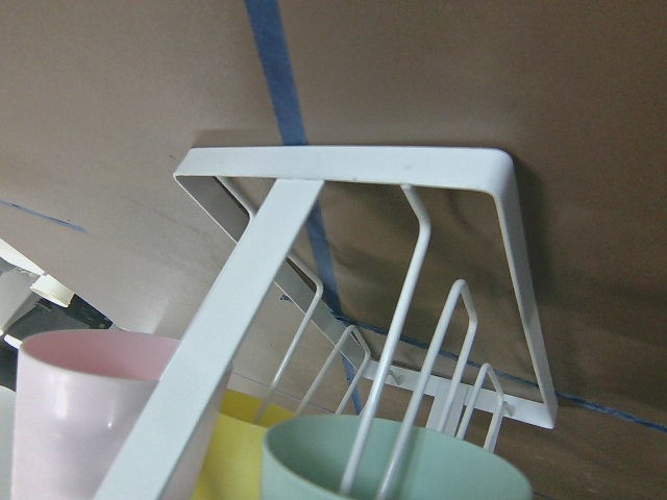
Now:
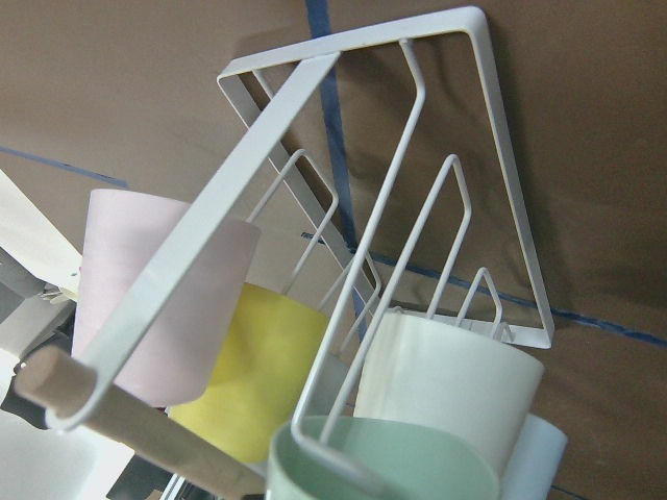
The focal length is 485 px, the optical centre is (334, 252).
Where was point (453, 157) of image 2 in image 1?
[462, 284]
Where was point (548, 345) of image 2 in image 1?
[551, 425]
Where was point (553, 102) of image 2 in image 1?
[587, 245]
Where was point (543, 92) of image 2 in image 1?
[576, 235]
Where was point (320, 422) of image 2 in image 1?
out of view
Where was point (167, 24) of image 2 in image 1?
[106, 105]
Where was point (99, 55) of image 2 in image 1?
[30, 120]
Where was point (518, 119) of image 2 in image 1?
[541, 252]
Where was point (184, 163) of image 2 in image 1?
[145, 223]
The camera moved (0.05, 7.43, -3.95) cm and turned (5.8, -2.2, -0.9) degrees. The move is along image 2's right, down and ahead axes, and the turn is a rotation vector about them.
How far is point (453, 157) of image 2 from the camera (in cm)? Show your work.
In image 1: (462, 284)
Lens distortion: small
Without the rotation = (462, 284) rotated by (-5.8, 2.2, 0.9) degrees = (483, 337)
Disparity in y = 337 - 157 = 180 px
Pixels from centre = 337 - 252 = 85 px
Depth = (focal length × move down - pixels from centre × move ahead) / disparity = (485 × 7.43 - 85 × (-3.95)) / 180 = (3603.55 - (-335.75)) / 180 = 3939.3 / 180 = 21.9 cm
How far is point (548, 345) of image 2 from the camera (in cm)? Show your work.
In image 1: (551, 425)
Lens distortion: small
Without the rotation = (551, 425) rotated by (-5.8, 2.2, 0.9) degrees = (581, 490)
Disparity in y = 490 - 345 = 145 px
Pixels from centre = 490 - 252 = 238 px
Depth = (focal length × move down - pixels from centre × move ahead) / disparity = (485 × 7.43 - 238 × (-3.95)) / 145 = (3603.55 - (-940.1)) / 145 = 4543.65 / 145 = 31.3 cm
